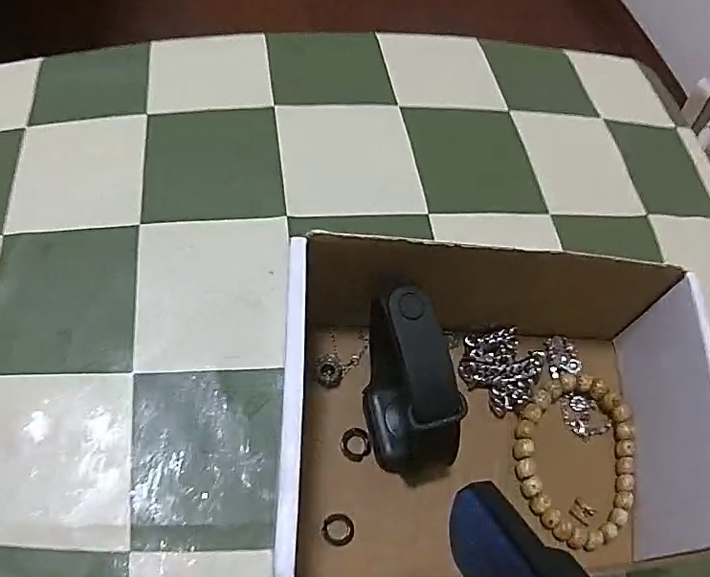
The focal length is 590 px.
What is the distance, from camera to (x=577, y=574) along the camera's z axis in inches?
3.25

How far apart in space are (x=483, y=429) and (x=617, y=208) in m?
0.174

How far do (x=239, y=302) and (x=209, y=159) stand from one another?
89 millimetres

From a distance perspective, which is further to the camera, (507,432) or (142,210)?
(142,210)

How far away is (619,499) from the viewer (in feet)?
0.821

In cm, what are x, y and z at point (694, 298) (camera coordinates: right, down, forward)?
(15.2, 0.2, 22.9)

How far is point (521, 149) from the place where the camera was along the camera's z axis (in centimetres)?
34.8

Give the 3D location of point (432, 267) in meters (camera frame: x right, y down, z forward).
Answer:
(0.030, -0.008, 0.229)

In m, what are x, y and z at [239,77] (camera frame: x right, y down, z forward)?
(-0.066, -0.131, 0.341)

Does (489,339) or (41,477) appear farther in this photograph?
(489,339)

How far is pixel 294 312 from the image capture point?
19.4 centimetres

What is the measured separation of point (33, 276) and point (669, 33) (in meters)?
1.275

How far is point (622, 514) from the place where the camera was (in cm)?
24.4

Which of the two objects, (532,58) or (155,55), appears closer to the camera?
(155,55)

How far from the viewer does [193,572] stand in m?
0.212

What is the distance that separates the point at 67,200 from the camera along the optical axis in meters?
0.282

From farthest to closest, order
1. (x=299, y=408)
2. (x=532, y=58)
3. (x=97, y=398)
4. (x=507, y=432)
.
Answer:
1. (x=532, y=58)
2. (x=507, y=432)
3. (x=97, y=398)
4. (x=299, y=408)

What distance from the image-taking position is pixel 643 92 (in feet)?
1.331

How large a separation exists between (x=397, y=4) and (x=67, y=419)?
112.9 cm

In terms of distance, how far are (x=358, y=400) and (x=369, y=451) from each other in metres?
0.023

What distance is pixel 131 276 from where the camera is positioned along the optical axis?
0.880ft

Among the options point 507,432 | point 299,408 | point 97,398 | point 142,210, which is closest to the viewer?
point 299,408

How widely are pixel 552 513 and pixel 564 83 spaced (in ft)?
0.952
